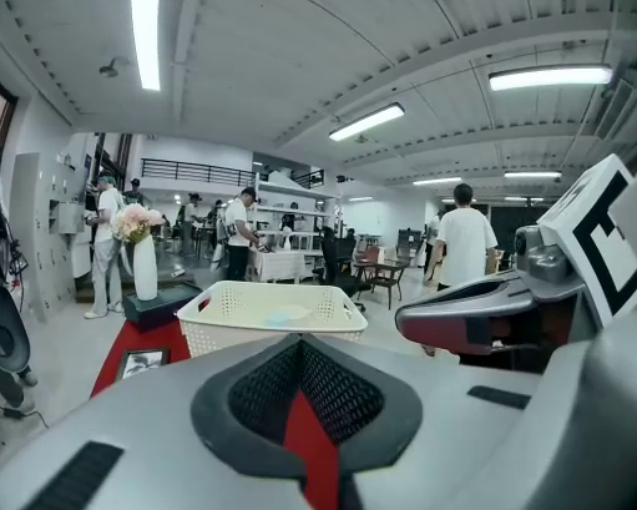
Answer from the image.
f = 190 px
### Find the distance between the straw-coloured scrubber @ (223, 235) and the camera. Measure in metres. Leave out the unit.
not in this picture

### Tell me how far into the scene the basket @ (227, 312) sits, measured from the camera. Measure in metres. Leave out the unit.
0.51

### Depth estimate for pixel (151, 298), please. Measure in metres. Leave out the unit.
0.45

